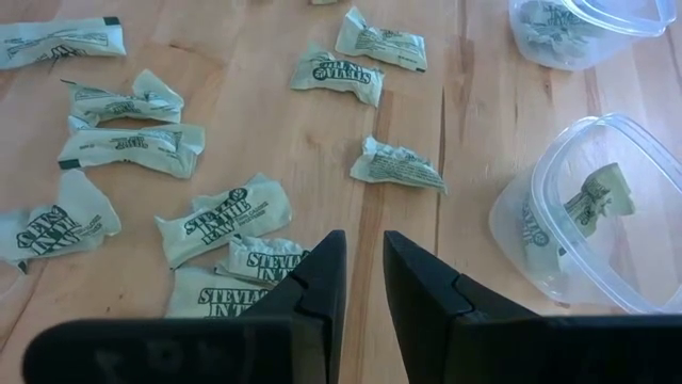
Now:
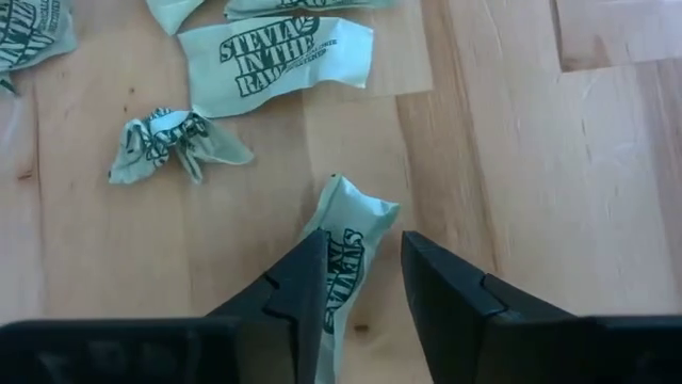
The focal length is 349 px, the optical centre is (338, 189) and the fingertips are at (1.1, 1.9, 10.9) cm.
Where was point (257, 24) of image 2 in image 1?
[235, 285]
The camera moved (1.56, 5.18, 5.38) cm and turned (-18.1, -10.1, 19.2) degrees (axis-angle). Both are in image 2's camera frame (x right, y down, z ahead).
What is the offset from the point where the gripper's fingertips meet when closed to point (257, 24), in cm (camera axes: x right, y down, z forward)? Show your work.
In image 1: (235, 285)
Lens distortion: small
With the camera's turn undone = (235, 285) rotated by (18.1, 10.1, -19.2) degrees = (318, 189)
Parallax in y = 189 - 24 = 165 px
Pixels from centre = 189 - 189 = 0 px
Depth = (focal length × move down - pixels from centre × move ahead) / parallax = (349 × 5.18 - 0 × 5.38) / 165 = (1807.82 - 0) / 165 = 1807.82 / 165 = 11.0 cm
Right of the camera = (x - centre x) × depth / focal length = (257 - 338) × 11.0 / 349 = -2.6 cm
Down from the camera = (y - centre y) × depth / focal length = (24 - 189) × 11.0 / 349 = -5.2 cm
Offset = (right, down, depth) - fingertips = (-2.6, -5.2, 11.0) - (1.1, 1.9, 10.9) = (-3.7, -7.1, 0.1) cm
If I closed now, would that point be between the fingertips? no
